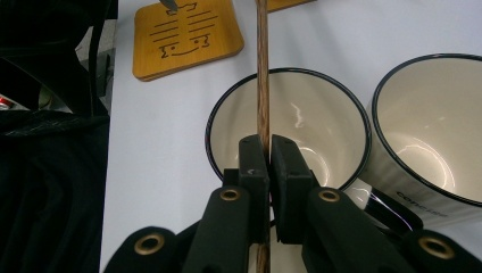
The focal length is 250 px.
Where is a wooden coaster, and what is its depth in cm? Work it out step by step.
Pixel: (188, 31)
Opposite edges: (133, 47), (234, 17)
Span in the image = sqrt((234 - 133)^2 + (47 - 17)^2) = 105 px
Physical span: about 14.0 cm
Distance from the camera = focal length * physical span / span in the image = 250 * 14.0 / 105 = 33.3 cm
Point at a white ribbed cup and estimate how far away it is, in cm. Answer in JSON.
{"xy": [317, 122], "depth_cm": 18.2}
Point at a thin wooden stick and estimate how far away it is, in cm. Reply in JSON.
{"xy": [262, 73], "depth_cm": 12.0}
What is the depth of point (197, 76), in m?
0.29
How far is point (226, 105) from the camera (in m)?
0.15
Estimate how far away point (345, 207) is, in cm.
6.4
